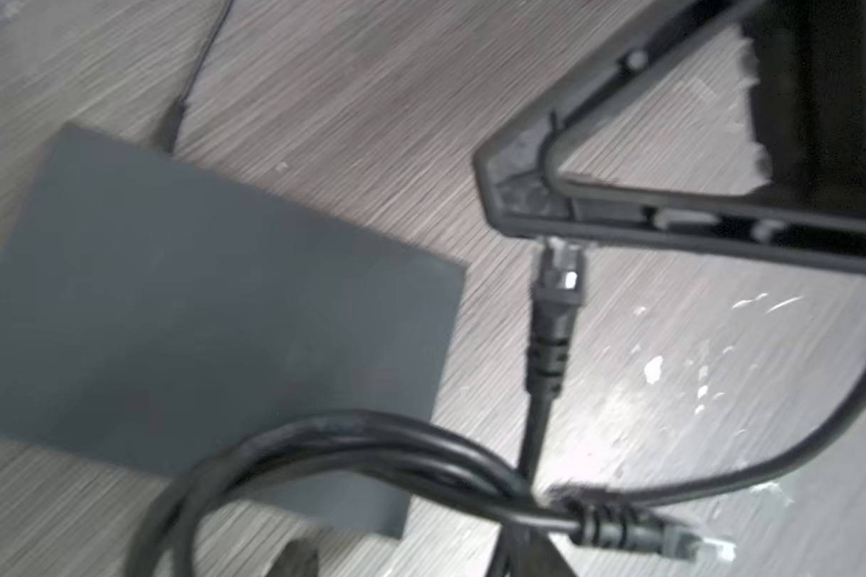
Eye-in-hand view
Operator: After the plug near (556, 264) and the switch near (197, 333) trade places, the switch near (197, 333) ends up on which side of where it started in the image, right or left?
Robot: right
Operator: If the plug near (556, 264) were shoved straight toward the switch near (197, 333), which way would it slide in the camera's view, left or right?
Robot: left
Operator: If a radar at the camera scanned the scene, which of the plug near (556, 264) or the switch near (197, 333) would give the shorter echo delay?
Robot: the plug
